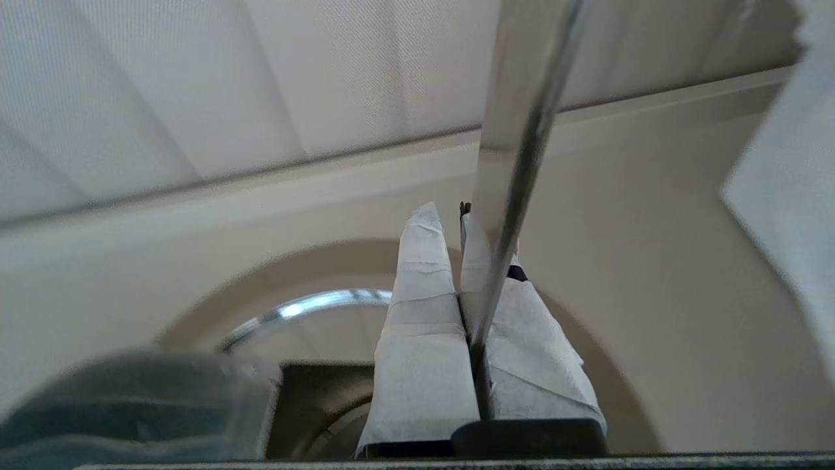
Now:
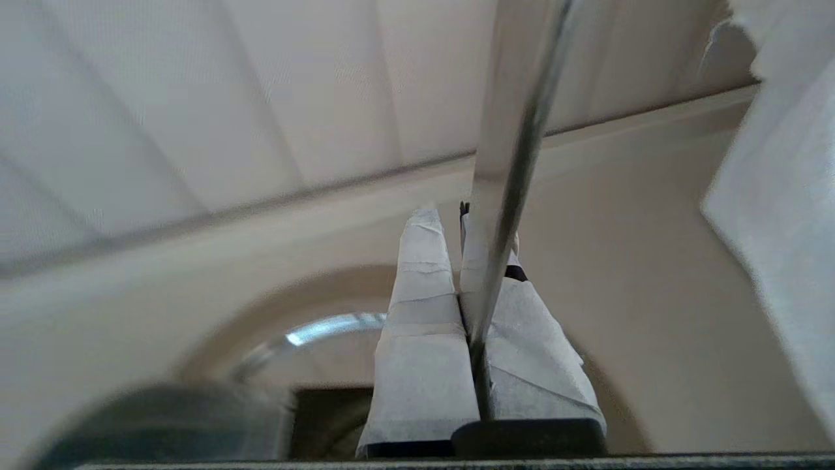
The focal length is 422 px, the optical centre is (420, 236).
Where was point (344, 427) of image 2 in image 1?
[337, 411]
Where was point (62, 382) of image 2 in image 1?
[45, 348]
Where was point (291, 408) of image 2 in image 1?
[280, 385]
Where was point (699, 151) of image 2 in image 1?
[722, 134]
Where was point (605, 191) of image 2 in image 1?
[621, 172]
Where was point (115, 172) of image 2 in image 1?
[104, 128]
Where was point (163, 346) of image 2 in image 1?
[150, 315]
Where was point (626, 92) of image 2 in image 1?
[649, 68]
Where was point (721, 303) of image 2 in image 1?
[740, 294]
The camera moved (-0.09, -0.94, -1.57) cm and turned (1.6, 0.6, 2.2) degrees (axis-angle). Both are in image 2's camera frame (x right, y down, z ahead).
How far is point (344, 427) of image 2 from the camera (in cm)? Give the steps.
Match in image 1: (337, 411)
Lens distortion: small
With the camera's turn undone = (337, 411) rotated by (-1.6, -0.6, -2.2) degrees = (338, 429)
Parallax in x = 338 - 344 = -6 px, too small to triangulate
Depth ≈ 24.5 cm
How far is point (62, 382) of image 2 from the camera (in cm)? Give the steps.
Match in image 1: (45, 348)
Lens distortion: small
With the camera's turn undone = (45, 348) rotated by (-1.6, -0.6, -2.2) degrees = (39, 377)
Parallax in x = 39 - 62 = -23 px
Pixels from centre = 39 - 420 = -381 px
Depth = (focal length * move right - pixels from centre * move ahead) / parallax = (422 * (-0.09) - (-381) * (-1.57)) / (-23) = (-37.98 - 598.17) / (-23) = -636.15 / (-23) = 27.7 cm
